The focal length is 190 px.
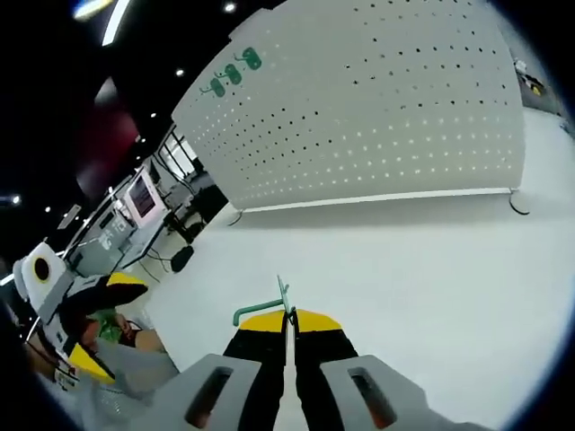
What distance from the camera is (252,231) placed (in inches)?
17.70

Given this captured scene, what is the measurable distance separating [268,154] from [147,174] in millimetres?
615

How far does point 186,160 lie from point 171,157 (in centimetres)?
64.4

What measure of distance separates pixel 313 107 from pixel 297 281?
264 millimetres

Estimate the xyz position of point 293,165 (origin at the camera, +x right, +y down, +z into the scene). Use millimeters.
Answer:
(5, -109, 353)

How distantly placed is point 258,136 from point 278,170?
0.08 m

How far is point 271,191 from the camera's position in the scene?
0.44m

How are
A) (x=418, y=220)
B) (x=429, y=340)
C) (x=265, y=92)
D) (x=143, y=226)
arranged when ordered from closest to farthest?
(x=429, y=340), (x=418, y=220), (x=265, y=92), (x=143, y=226)

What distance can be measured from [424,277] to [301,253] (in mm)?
195

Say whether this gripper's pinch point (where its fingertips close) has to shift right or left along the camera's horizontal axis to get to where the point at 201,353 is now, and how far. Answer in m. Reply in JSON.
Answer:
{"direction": "left", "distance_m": 0.156}

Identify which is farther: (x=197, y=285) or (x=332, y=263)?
(x=197, y=285)

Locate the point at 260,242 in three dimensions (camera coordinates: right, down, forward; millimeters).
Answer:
(-62, 43, 395)

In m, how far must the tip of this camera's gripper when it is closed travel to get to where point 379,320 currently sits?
0.11

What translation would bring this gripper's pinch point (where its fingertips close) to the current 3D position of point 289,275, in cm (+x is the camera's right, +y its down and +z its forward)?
(-1.3, 2.7, 15.9)

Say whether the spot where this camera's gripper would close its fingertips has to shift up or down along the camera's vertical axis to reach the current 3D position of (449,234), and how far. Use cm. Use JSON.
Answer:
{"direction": "up", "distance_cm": 3.9}

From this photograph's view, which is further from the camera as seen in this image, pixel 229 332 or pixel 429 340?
pixel 229 332

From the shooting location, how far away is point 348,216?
323 mm

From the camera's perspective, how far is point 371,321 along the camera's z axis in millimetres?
172

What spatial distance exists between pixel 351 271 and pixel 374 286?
0.04 m

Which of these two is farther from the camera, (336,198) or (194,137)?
(194,137)

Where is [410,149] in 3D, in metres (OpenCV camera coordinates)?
(0.176, -0.107, 0.224)

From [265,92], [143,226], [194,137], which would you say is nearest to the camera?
[265,92]

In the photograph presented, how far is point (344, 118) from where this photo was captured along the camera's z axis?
0.793ft

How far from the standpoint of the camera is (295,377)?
15.7cm

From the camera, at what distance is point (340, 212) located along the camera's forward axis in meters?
0.34

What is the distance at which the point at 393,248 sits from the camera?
22.8 cm

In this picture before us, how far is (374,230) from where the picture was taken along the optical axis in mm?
270
